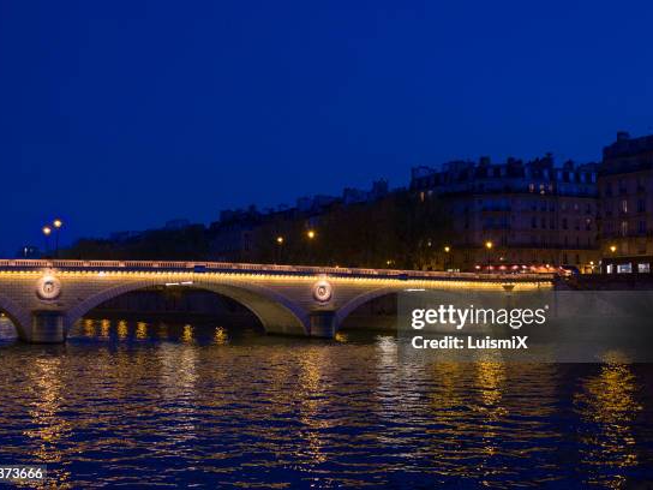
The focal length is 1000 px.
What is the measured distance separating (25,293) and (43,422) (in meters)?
32.9

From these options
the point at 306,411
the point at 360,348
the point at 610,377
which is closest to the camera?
the point at 306,411

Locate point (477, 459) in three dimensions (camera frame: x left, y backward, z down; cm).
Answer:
(-416, -2770, 592)

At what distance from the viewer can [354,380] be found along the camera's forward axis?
45.7 m

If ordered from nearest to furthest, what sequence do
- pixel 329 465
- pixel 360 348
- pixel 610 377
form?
pixel 329 465, pixel 610 377, pixel 360 348

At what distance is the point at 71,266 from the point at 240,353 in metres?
13.4

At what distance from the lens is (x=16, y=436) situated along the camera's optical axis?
100 ft

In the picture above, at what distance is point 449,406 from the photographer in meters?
37.4

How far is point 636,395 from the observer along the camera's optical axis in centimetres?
4016

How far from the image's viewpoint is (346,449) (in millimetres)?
28998

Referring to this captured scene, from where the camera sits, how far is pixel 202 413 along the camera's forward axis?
35209 millimetres

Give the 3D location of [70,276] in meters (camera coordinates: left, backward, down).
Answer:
(16.80, -65.83, 2.09)

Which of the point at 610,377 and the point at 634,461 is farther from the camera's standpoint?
the point at 610,377

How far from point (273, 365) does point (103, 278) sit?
1939 cm

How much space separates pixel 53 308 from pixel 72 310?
1.29 metres

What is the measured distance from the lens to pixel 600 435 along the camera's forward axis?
3115 cm

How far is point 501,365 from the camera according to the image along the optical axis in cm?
5336

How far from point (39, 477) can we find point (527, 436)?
47.9 feet

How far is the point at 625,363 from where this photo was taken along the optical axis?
54.9m

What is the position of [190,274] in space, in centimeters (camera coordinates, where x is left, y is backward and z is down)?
(955, -7036, 206)

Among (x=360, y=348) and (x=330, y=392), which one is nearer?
(x=330, y=392)

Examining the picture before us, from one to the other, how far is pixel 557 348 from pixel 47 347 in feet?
107

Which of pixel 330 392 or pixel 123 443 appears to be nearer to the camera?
pixel 123 443
